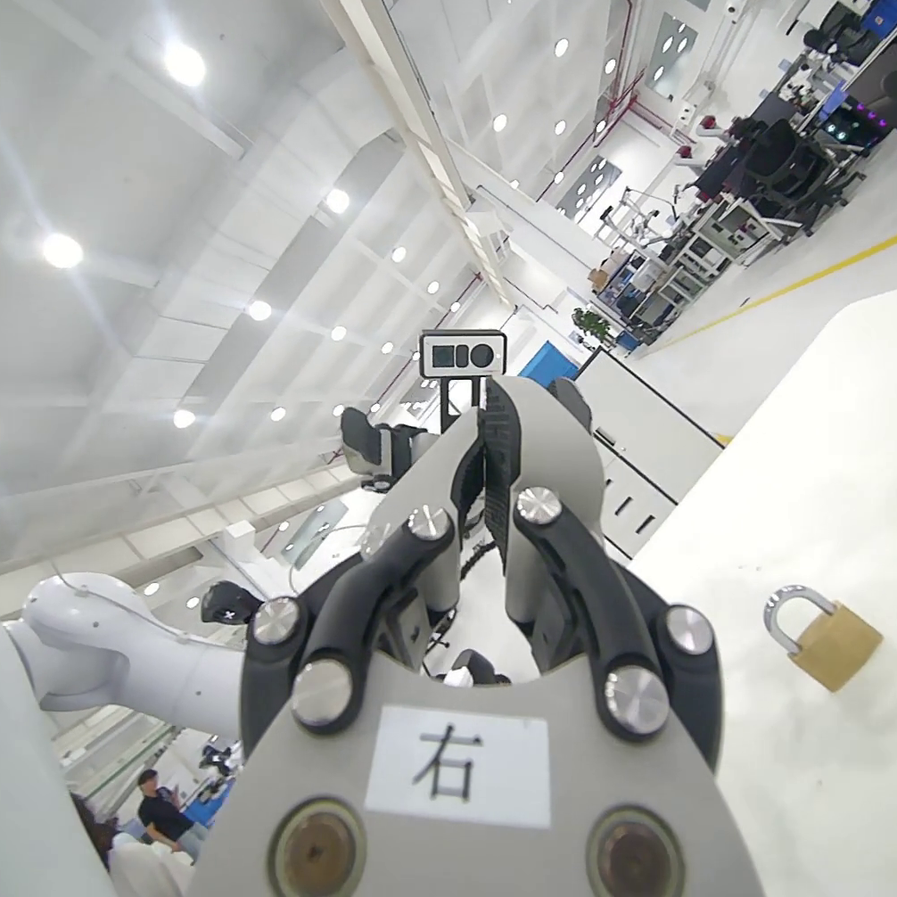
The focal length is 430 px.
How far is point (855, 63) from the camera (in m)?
2.899
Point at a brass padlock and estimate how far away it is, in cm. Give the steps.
Location: (839, 640)
Endpoints: (771, 597), (861, 667)
Size in the image = sqrt((861 - 771)**2 + (667 - 597)**2) = 114 px
Physical size ~ 6.4 cm
Depth = focal length * physical size / size in the image = 430 * 6.4 / 114 = 24.1 cm
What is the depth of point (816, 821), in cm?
18.9
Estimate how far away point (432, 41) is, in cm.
320.4
